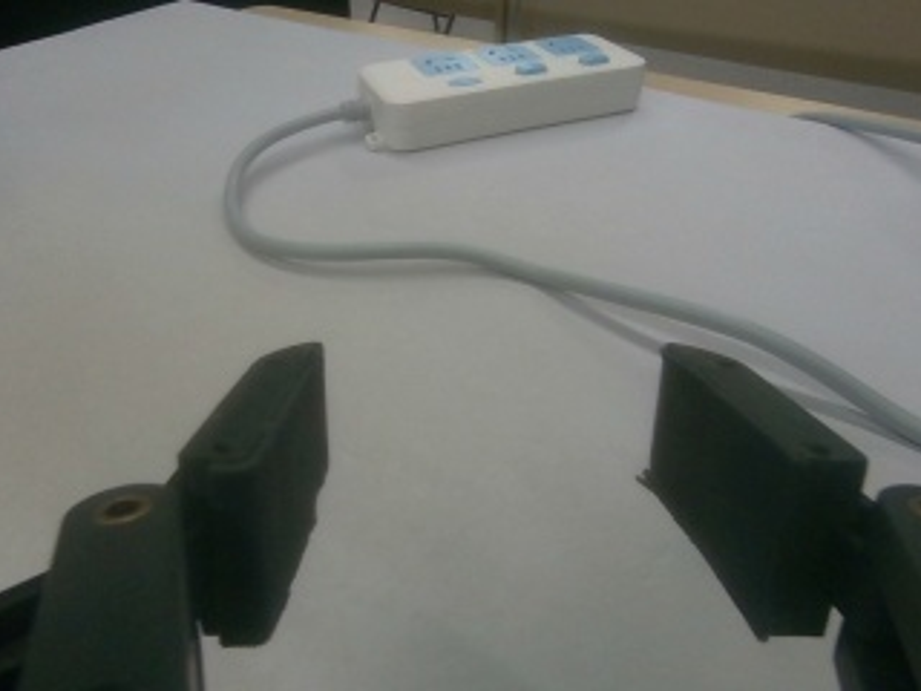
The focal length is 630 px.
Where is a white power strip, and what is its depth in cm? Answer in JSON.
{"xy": [444, 96], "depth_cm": 33.9}
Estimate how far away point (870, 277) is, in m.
0.260
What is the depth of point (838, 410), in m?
0.206
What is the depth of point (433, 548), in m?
0.171
